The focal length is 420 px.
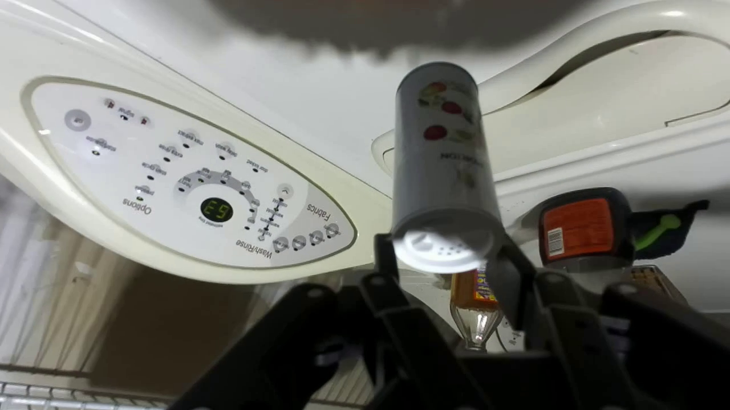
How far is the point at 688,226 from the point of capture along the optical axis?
51.0 centimetres

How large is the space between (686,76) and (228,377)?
1.173ft

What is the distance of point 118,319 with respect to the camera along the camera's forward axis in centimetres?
64.5

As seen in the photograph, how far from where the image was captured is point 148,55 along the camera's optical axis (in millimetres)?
364

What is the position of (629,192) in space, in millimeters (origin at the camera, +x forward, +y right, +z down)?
(483, 301, -18)

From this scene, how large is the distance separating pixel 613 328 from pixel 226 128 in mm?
381

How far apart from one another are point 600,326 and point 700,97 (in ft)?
1.036

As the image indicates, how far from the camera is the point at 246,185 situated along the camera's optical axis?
43.9cm

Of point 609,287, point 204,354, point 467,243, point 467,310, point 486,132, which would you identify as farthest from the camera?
point 204,354

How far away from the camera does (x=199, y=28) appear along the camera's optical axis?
33.0cm

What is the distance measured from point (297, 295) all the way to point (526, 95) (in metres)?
0.293

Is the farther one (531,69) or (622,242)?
(622,242)

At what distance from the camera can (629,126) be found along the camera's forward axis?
0.358 metres

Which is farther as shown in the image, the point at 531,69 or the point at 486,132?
the point at 486,132

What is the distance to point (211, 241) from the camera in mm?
438

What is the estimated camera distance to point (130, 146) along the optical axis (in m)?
0.371

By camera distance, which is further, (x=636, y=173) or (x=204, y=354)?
(x=204, y=354)

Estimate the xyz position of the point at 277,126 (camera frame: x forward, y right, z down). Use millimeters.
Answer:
(440, -95, -86)

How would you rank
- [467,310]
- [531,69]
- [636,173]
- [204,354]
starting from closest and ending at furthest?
[531,69] → [636,173] → [467,310] → [204,354]

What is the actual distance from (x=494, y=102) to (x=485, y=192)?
0.220 metres

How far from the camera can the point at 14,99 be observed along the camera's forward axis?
12.58 inches

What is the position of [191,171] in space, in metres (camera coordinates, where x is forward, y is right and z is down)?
(0.405, -0.171, -0.036)

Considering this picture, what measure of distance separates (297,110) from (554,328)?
0.357 m
